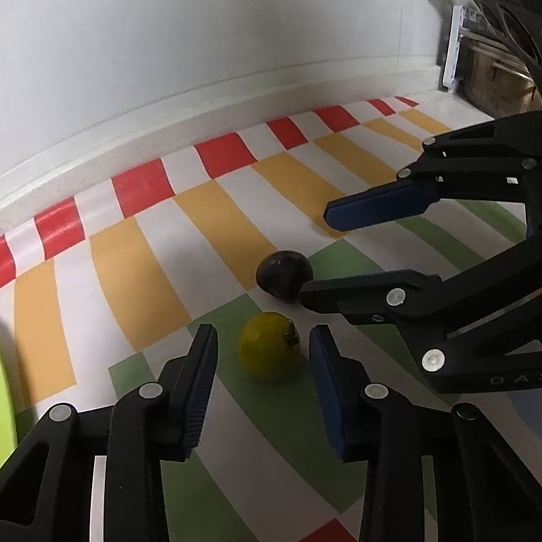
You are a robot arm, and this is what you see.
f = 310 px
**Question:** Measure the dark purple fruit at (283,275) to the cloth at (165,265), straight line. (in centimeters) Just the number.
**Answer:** 8

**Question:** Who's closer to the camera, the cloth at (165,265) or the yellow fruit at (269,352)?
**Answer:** yellow fruit

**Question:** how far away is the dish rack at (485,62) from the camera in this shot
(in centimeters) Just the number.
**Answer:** 31

